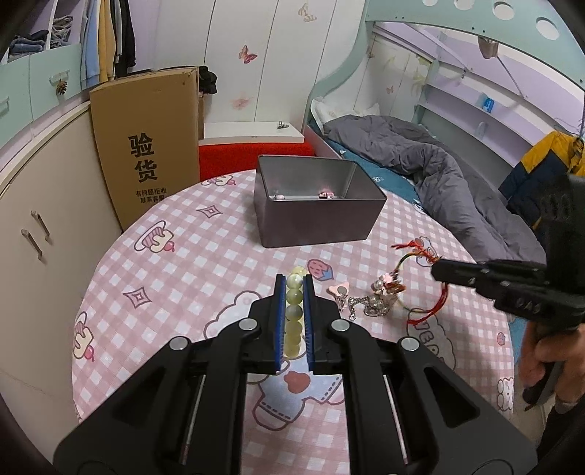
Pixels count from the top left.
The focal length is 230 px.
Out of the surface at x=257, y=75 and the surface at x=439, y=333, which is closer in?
the surface at x=439, y=333
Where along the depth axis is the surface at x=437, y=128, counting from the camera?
1.7 metres
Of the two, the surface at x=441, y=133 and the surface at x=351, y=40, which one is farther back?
the surface at x=441, y=133
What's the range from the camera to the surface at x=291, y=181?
0.3 metres
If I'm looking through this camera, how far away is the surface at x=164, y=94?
0.6 metres
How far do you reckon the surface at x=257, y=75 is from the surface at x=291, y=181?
1.4 metres
